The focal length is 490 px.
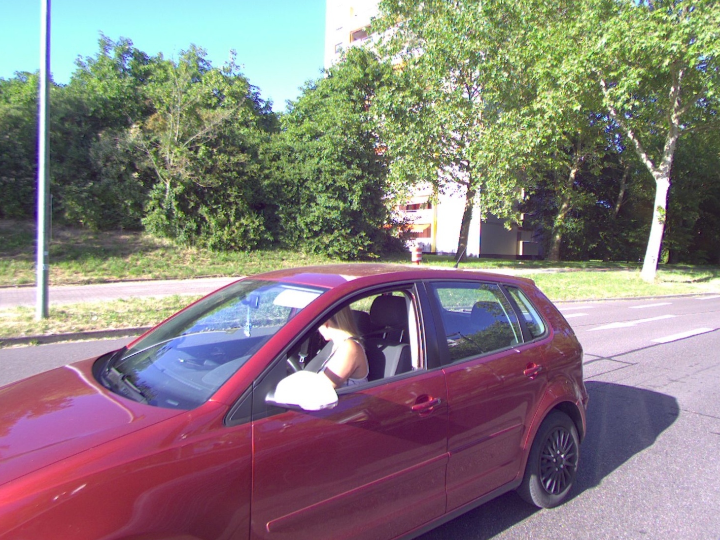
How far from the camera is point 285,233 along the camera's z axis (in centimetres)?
2194

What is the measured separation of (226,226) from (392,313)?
1718cm

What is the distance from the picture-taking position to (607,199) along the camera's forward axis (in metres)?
45.7

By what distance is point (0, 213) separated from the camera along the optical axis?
18.4 m

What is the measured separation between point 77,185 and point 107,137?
3.11 metres

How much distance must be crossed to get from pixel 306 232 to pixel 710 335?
621 inches

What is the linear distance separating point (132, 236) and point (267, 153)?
6894mm

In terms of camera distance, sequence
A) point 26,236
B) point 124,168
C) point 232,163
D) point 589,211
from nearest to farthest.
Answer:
point 26,236 → point 124,168 → point 232,163 → point 589,211

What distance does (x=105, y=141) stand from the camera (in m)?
19.5

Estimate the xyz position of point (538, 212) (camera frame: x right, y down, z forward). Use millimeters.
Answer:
(15940, -4970, 43100)

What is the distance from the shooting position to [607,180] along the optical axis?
40092 mm

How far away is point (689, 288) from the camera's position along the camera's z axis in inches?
786

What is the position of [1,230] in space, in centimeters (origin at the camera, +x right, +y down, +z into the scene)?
(-1238, -133, 1726)

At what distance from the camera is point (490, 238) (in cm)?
4558

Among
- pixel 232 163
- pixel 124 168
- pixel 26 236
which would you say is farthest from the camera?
pixel 232 163

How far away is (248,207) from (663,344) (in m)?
16.6

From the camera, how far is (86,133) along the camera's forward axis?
70.3 feet

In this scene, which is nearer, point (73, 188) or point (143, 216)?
point (73, 188)

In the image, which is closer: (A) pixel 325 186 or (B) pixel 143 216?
(B) pixel 143 216

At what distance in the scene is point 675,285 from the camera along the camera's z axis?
20.1m

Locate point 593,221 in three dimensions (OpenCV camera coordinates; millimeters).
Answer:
(18620, -3742, 38355)

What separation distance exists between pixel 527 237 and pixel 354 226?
34120 millimetres

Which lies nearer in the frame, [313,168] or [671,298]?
[671,298]
